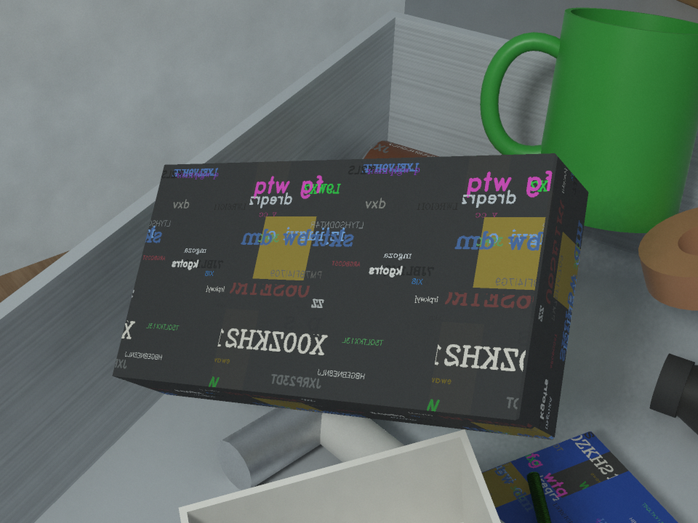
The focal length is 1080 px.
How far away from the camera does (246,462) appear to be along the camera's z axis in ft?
1.635

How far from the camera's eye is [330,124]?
2.109 feet

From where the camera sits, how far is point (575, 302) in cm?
64.0

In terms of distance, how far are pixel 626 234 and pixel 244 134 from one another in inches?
10.34

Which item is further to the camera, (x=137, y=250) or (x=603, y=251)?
(x=603, y=251)

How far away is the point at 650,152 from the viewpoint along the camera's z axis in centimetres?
54.5

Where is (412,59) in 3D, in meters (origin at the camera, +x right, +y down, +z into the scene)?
(0.040, -0.129, 0.688)

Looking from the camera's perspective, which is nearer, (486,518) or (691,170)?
(486,518)

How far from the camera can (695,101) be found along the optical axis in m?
0.547

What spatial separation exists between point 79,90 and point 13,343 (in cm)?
41.2

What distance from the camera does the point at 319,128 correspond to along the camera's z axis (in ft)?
2.071

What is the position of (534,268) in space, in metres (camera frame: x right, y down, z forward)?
(0.061, 0.002, 0.358)

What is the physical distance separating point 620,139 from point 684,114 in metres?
0.035

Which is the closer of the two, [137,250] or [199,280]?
[199,280]

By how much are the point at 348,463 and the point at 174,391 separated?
0.315ft

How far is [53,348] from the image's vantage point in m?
0.466

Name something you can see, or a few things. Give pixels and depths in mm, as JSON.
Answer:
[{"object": "box", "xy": [363, 288], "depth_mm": 389}, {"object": "mug", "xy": [613, 110], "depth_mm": 540}]

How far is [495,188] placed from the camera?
0.375m
